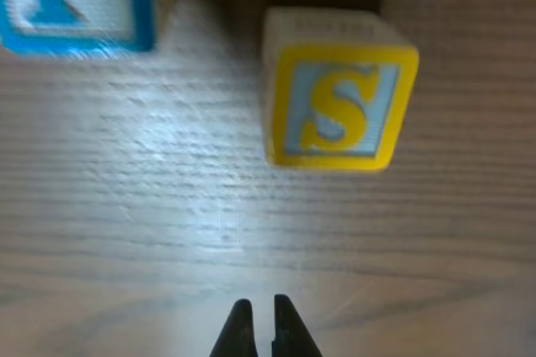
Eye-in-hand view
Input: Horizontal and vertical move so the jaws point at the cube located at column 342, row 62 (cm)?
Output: 2 cm to the right and 6 cm up.
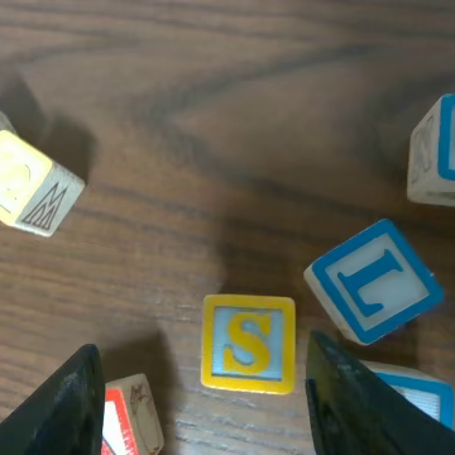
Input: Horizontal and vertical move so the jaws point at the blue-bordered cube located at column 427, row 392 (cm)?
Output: 7 cm to the right and 2 cm down.
